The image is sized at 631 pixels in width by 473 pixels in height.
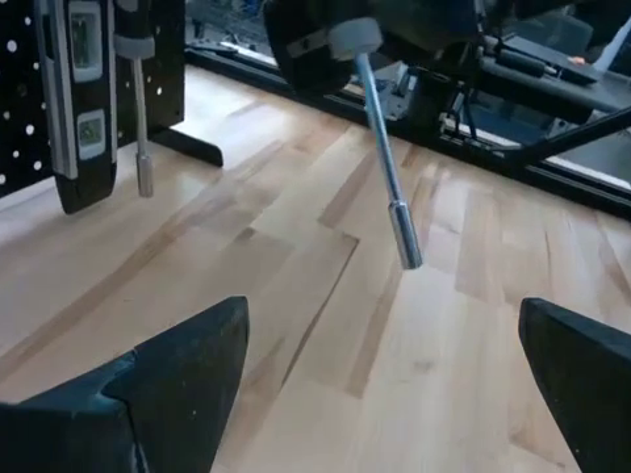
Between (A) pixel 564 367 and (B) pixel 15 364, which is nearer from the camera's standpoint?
(A) pixel 564 367

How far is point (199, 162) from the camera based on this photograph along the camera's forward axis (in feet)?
1.388

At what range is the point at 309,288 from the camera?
1.008 feet

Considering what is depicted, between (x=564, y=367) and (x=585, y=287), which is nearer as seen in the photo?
(x=564, y=367)

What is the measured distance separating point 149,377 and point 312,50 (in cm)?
24.8

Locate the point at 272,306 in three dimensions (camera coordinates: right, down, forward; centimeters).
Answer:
(-2.8, 4.7, 28.5)

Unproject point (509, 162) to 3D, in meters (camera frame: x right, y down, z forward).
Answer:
(0.266, -0.102, 0.564)

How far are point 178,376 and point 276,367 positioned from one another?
0.181m

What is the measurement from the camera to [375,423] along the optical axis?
22.8 cm

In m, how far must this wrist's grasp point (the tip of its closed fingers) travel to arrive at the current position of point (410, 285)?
0.234

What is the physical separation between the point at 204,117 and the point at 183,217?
0.686ft

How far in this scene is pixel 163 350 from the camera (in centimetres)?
7.6

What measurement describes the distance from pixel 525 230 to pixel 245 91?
1.374ft

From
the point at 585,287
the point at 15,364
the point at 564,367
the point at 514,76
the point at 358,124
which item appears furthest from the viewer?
the point at 514,76

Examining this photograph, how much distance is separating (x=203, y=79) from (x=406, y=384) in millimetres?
523

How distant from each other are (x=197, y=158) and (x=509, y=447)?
0.356 m

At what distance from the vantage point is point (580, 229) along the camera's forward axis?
1.600ft

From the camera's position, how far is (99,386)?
6.4 cm

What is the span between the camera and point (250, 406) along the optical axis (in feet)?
0.731

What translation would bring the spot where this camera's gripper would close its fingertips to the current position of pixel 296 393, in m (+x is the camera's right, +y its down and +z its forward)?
(-0.029, 0.066, 0.127)

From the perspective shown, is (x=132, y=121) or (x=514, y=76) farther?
(x=514, y=76)

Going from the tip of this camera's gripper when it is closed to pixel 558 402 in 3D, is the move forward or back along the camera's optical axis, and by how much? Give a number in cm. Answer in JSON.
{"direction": "back", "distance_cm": 2.2}

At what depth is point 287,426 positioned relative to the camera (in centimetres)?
21.8

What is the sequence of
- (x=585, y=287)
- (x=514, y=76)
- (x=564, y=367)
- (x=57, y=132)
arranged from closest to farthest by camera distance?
(x=564, y=367) < (x=57, y=132) < (x=585, y=287) < (x=514, y=76)

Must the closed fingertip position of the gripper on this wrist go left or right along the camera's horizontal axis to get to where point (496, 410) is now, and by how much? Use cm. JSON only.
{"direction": "right", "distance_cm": 9.2}

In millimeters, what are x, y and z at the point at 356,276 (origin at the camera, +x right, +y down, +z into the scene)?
(33, 31, 330)

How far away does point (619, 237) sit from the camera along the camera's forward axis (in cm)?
49.5
